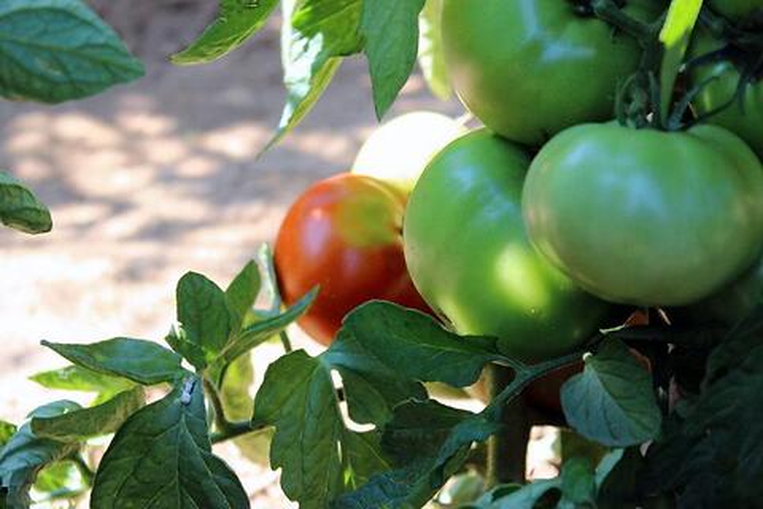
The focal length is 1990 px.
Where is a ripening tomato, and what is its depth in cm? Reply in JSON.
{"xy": [344, 250], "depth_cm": 82.2}
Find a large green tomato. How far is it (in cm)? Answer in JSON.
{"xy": [490, 253], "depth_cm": 67.0}
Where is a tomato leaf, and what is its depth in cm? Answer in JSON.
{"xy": [418, 344], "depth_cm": 64.8}
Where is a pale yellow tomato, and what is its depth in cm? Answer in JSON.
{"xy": [406, 147], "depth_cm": 83.7}
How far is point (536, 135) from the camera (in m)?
0.67
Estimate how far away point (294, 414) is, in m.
0.70
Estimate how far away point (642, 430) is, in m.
0.60
